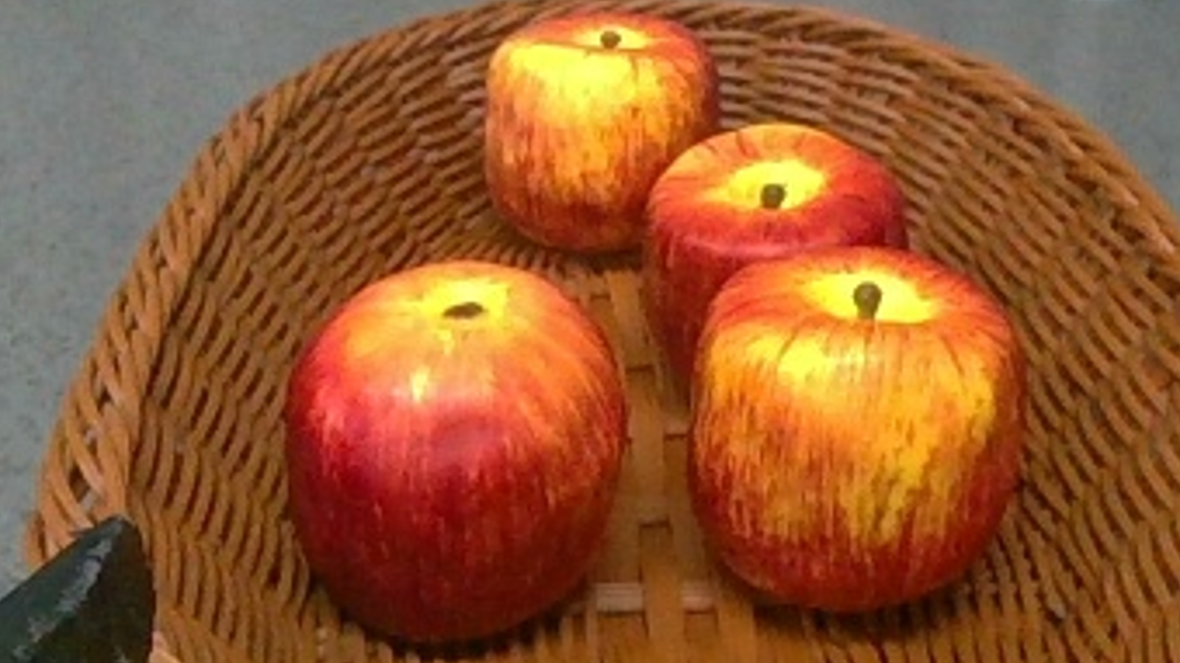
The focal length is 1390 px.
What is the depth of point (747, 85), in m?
0.45
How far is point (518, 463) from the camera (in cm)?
25.7
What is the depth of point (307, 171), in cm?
38.6
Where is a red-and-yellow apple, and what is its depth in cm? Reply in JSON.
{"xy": [456, 418], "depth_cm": 25.4}
